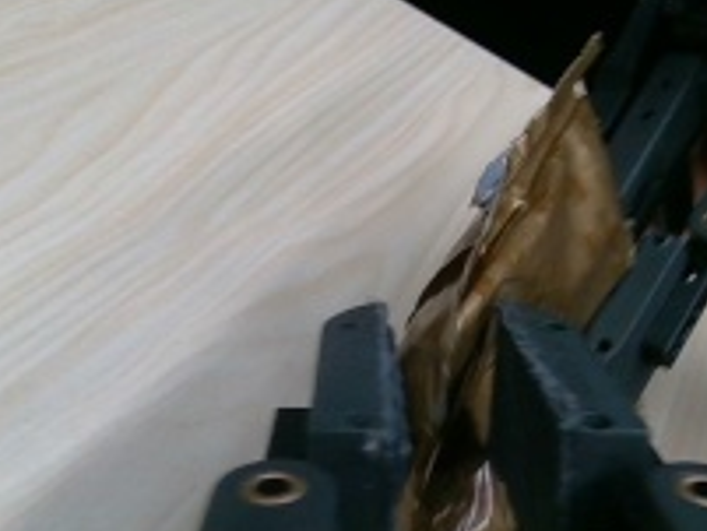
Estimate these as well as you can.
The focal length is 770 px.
Operator: Of the spot at (610, 311) and the spot at (198, 339), which sits deeper in the scene? Return JSON.
Robot: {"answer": "spot at (198, 339)"}
Operator: Guess how far the spot at (518, 413) is from the lens. Report lengths in centimeters. Return JSON.
Robot: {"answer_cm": 9.1}
Operator: What's the z-distance of the spot at (655, 209) from the camera in centimeters? Return JSON.
Robot: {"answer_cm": 18.4}
Operator: Tell me the distance from the camera to the spot at (473, 290). Report lengths in centimeters. Return JSON.
Robot: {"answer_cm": 11.8}
Operator: Guess how far the spot at (184, 226) is from the lens. Report lengths in centimeters. Return JSON.
Robot: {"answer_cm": 28.7}
Operator: Find the distance between the spot at (293, 40) and the camera. Report lengths in centimeters. Return JSON.
Robot: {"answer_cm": 40.4}
